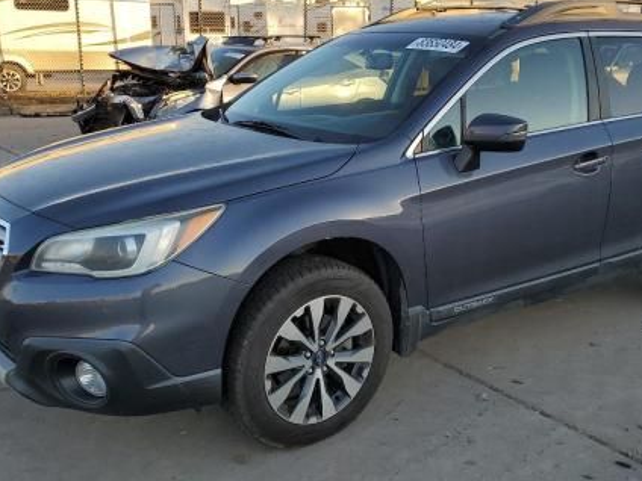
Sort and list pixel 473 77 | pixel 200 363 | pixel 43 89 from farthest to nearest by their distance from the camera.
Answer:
pixel 43 89
pixel 473 77
pixel 200 363

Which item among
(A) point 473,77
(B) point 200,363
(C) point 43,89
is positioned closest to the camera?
(B) point 200,363

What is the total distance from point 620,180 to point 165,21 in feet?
91.4

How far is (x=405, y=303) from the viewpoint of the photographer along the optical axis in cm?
337

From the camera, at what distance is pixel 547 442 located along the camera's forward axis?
10.6 ft

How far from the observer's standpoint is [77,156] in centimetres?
354

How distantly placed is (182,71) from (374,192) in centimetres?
744

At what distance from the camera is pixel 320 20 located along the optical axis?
2926cm

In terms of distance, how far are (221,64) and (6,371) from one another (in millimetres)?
7947

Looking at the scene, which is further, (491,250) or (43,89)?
(43,89)

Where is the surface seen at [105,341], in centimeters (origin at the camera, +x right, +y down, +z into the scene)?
(-74, 35, 275)

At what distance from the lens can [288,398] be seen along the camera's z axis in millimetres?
3148

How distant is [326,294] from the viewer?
310cm

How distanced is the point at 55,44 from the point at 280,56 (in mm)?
10819

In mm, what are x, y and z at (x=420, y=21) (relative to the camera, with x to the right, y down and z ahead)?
(540, -1189, 4221)

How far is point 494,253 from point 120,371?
173cm

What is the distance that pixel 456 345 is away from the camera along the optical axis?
4197 mm

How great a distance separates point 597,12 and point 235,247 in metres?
2.53

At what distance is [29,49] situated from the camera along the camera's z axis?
1849 cm

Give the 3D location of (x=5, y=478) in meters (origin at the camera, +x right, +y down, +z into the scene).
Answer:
(-1.20, 0.91, 3.08)

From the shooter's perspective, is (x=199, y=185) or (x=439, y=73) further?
(x=439, y=73)

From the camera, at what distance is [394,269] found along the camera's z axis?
3.33m

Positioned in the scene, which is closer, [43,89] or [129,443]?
[129,443]
